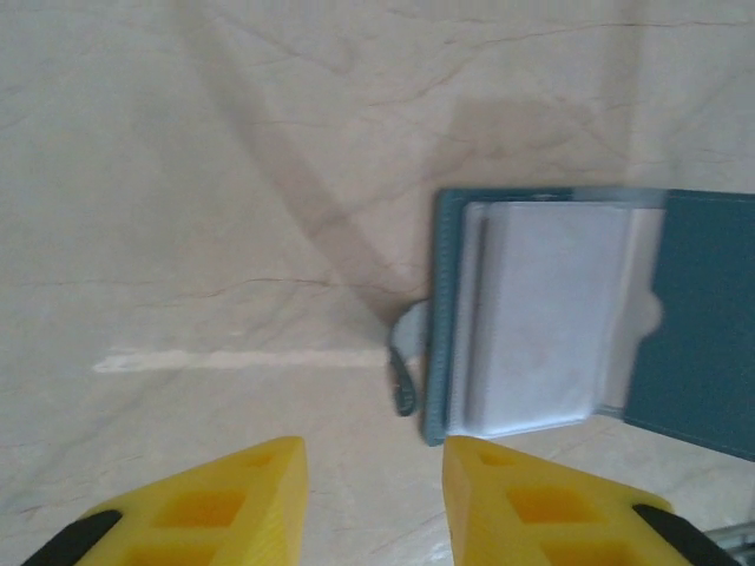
### Looking at the image, how far left or right of the fingertips is the card holder at x=555, y=330, in inches? Return JSON. Use signs: + is right.
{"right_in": 2.8}

### How far back from the lens is the card holder at x=555, y=330, in inches? Return JSON.
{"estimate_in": 7.2}

